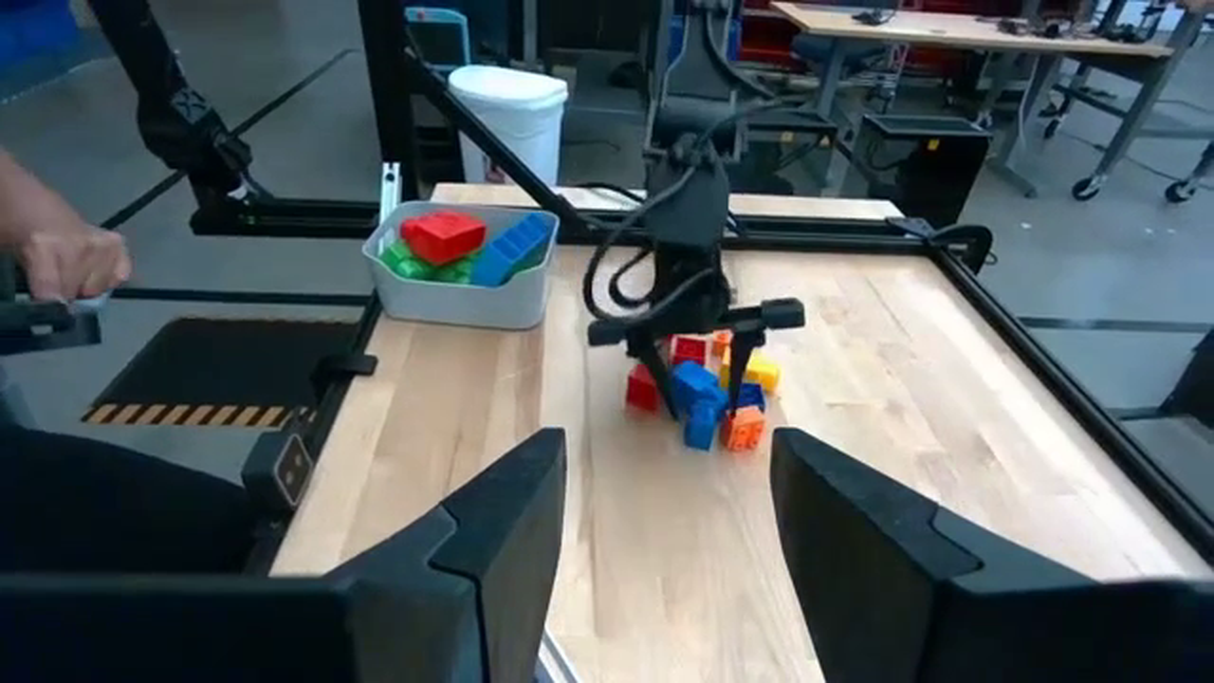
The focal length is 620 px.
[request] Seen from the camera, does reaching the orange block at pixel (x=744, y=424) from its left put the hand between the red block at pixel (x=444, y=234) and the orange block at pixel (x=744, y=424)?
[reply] yes
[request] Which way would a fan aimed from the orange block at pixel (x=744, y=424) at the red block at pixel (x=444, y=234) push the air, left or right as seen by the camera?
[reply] left
